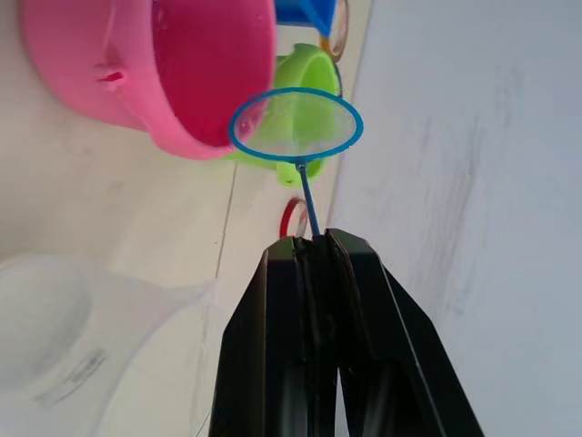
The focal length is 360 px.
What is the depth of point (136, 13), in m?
0.122
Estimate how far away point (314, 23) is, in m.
0.262
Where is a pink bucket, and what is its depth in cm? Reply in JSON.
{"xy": [110, 72], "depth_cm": 14.3}
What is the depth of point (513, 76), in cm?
64.8
